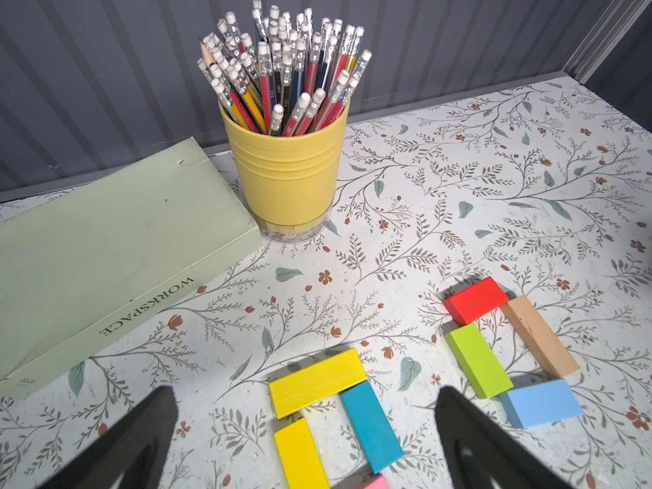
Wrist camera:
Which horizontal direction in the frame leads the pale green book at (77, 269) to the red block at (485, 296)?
right

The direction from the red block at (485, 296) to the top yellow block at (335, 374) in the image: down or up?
down

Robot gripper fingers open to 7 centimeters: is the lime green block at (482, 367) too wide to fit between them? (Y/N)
N

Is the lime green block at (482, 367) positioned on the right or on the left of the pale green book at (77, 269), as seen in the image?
right

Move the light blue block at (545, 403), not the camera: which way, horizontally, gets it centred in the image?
left

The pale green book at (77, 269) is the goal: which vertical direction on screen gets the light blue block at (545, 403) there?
up

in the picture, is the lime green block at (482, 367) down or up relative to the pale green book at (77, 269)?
down

